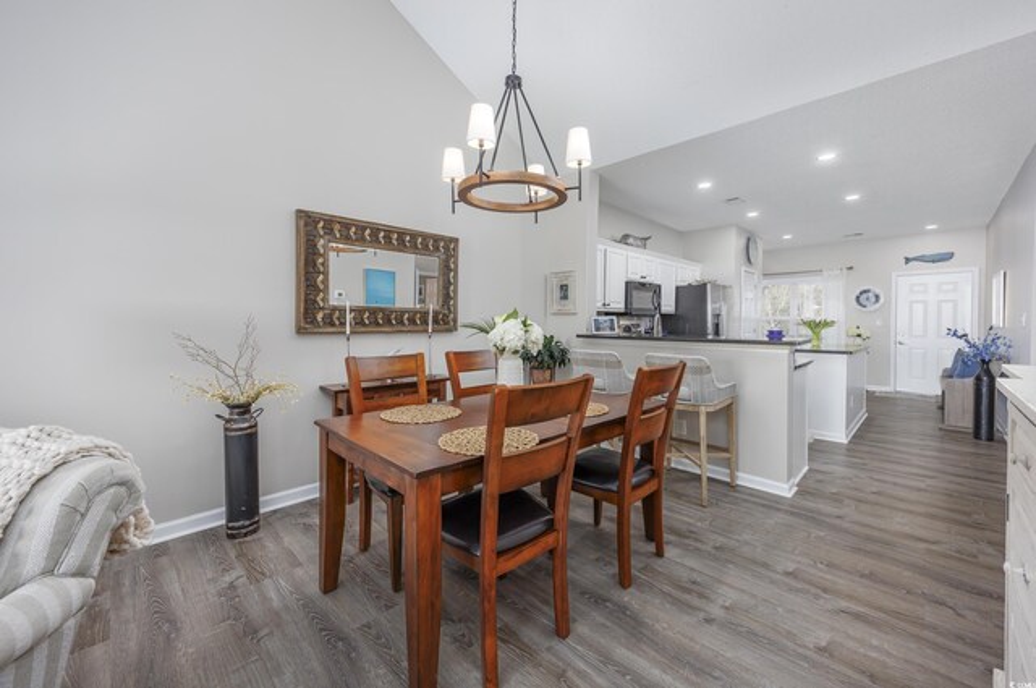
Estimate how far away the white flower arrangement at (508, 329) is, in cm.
203.9
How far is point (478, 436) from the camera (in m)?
1.609
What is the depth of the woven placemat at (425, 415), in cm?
204.9
